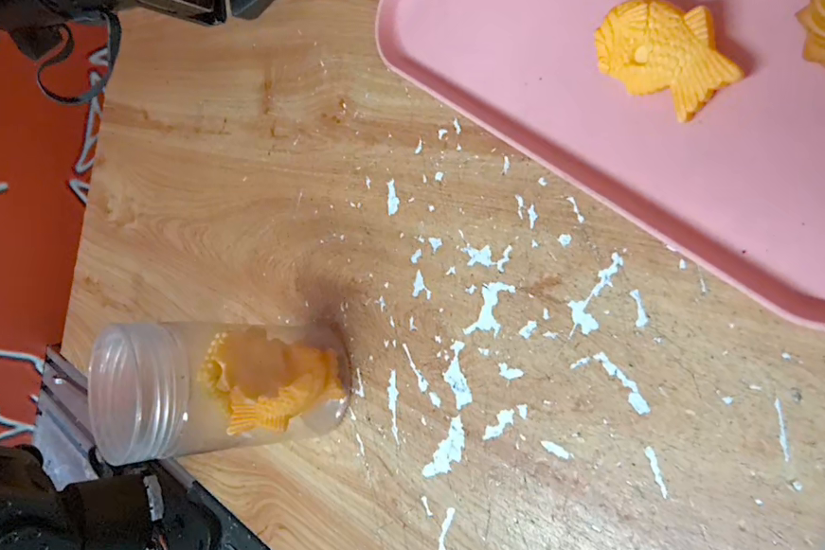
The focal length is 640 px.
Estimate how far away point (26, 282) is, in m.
0.712
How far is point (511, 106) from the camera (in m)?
0.323
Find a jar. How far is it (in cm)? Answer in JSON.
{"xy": [192, 386], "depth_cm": 31.2}
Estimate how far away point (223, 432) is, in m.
0.332
